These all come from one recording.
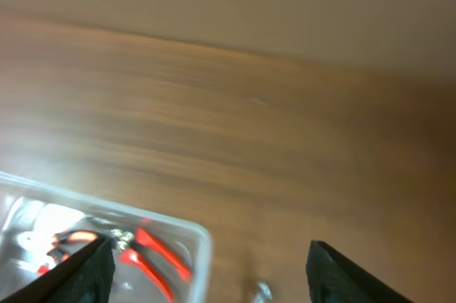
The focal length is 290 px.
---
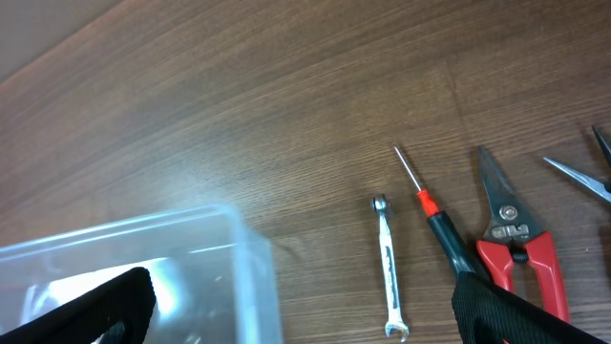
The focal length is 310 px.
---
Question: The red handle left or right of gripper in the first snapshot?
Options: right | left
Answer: left

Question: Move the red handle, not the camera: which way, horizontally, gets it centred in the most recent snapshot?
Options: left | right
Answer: left

